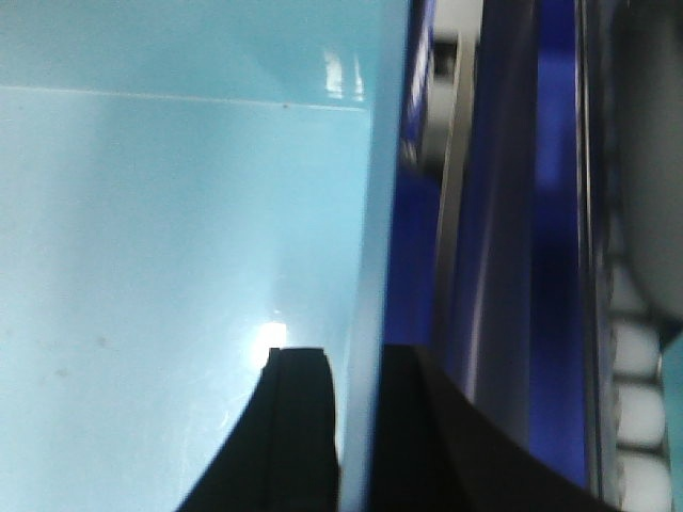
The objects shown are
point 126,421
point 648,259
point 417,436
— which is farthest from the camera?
point 648,259

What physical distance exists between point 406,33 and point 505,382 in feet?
0.65

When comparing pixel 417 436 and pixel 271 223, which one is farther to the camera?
pixel 271 223

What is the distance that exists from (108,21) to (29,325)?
0.410ft

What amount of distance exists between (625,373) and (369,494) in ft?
0.86

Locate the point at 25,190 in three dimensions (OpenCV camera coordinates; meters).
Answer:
(-0.125, -0.019, 0.210)

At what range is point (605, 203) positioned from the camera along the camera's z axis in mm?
337

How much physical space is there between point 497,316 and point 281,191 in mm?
139

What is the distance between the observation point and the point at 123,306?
205 mm

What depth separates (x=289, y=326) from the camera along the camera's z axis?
22.5 centimetres

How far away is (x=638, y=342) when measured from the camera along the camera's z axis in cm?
29.7

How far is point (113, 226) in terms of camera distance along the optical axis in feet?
0.68

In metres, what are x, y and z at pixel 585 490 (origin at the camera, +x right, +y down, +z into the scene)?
(0.031, 0.031, 0.066)

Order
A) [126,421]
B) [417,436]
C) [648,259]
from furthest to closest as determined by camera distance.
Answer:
[648,259] > [126,421] > [417,436]

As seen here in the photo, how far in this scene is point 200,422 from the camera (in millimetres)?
206

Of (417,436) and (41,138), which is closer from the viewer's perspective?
(417,436)

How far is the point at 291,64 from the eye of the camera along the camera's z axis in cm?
22.9

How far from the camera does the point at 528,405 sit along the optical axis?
269 mm

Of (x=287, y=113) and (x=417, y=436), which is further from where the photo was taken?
(x=287, y=113)

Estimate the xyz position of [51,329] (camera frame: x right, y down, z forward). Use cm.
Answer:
(-11.0, 3.5, 20.3)

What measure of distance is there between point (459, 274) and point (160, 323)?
16.4 centimetres

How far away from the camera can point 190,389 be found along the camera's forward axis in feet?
0.68

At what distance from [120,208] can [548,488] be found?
0.608ft
